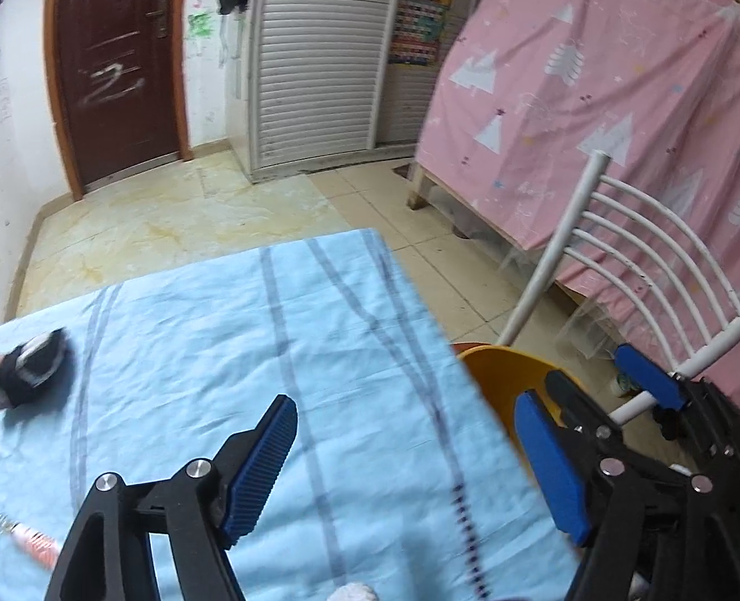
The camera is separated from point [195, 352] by 223 millimeters.
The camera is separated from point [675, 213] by 790 millimeters.
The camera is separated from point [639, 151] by 780 millimeters.
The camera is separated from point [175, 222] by 1515 millimeters.
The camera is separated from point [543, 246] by 1157 millimeters.
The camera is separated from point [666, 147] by 708 millimeters.
